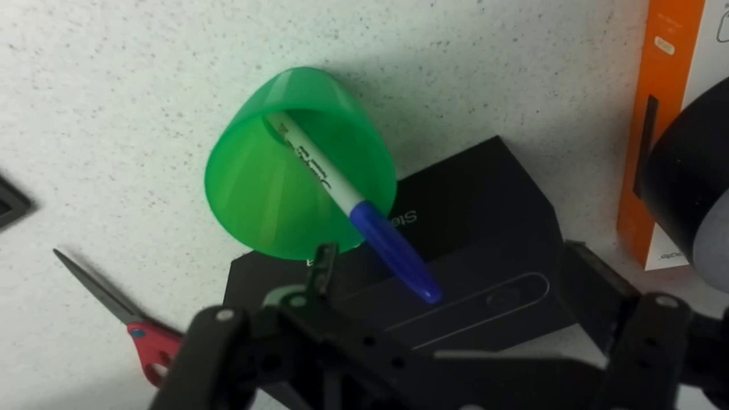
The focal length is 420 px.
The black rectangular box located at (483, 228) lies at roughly 8.1 inches from the camera.
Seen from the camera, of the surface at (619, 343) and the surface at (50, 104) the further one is the surface at (50, 104).
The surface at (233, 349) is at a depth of 3.9 inches.
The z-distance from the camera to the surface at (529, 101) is 9.6 inches.
